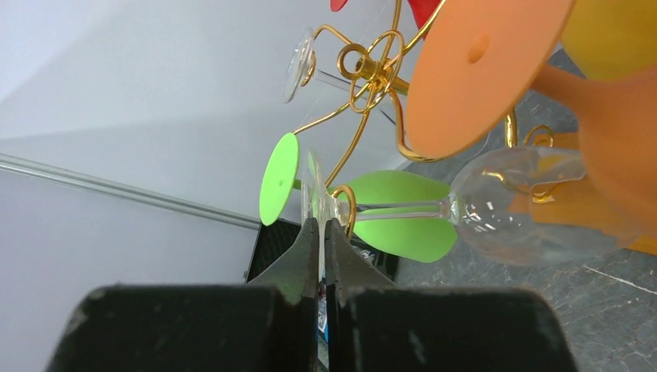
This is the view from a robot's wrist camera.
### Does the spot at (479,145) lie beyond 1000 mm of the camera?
no

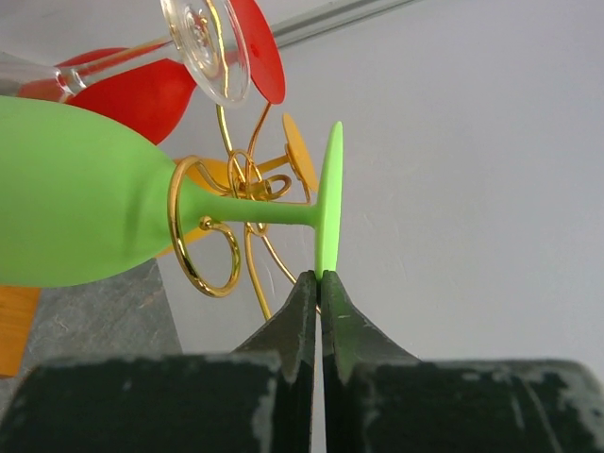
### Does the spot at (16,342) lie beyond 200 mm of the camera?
yes

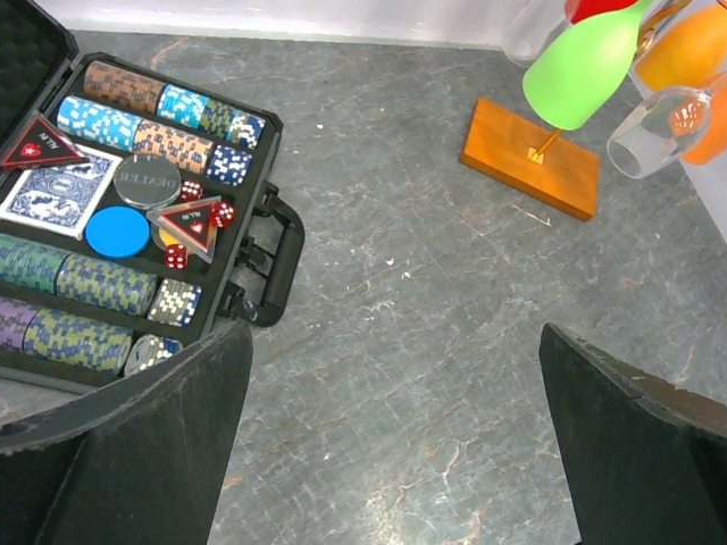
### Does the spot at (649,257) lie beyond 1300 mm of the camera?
no

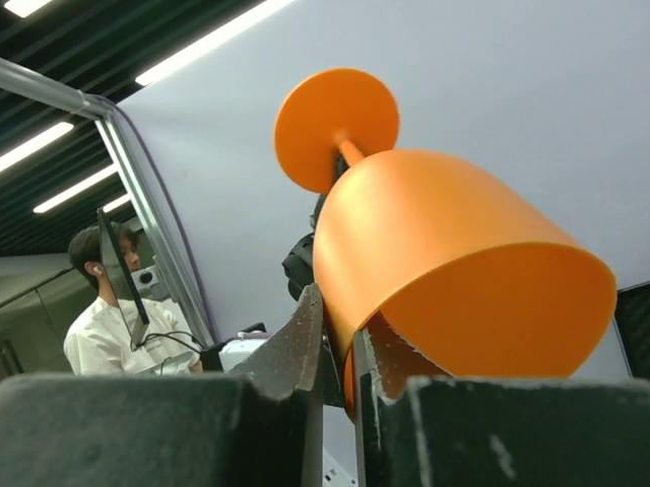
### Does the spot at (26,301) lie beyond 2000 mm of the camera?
yes

